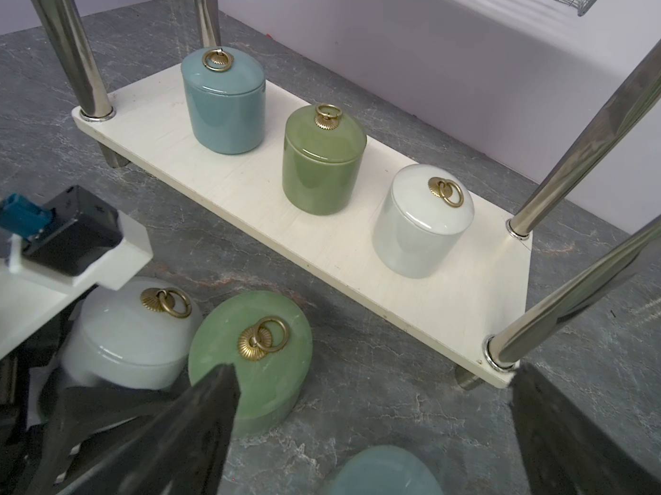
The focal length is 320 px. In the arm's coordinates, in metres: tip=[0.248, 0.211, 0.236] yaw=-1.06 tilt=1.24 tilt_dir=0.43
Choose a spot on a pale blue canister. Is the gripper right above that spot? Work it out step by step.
Pale blue canister: pixel (381, 474)
Where the gripper would land: (305, 478)
Offset right in the picture ≈ 0.041 m
Offset up in the picture ≈ -0.004 m
Picture right, in the arm's axes = (cos(yaw), sin(yaw)) = (cos(-1.06), sin(-1.06)) = (0.489, -0.872)
Picture up, in the arm's axes = (-sin(yaw), cos(yaw)) = (0.872, 0.489)
Move = offset right · picture right + offset up · picture up = 0.041 · (0.489, -0.872) + (-0.004) · (0.872, 0.489) = (0.017, -0.038) m
Target = tip + move = (0.248, 0.211) + (0.017, -0.038) = (0.265, 0.173) m
Distance to move = √(0.017² + (-0.038)²) = 0.042 m
Lined up (within 0.02 m)? 0.042 ≥ 0.02, so no
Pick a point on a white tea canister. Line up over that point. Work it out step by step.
White tea canister: pixel (420, 227)
Where the gripper would land: (305, 478)
Offset right in the picture ≈ 0.059 m
Offset up in the picture ≈ 0.136 m
Picture right, in the arm's axes = (cos(yaw), sin(yaw)) = (cos(-1.06), sin(-1.06)) = (0.489, -0.872)
Picture up, in the arm's axes = (-sin(yaw), cos(yaw)) = (0.872, 0.489)
Move = offset right · picture right + offset up · picture up = 0.059 · (0.489, -0.872) + 0.136 · (0.872, 0.489) = (0.147, 0.015) m
Target = tip + move = (0.248, 0.211) + (0.147, 0.015) = (0.395, 0.226) m
Distance to move = √(0.147² + 0.015²) = 0.148 m
Lined up to begin with (within 0.02 m)? 0.148 ≥ 0.02, so no
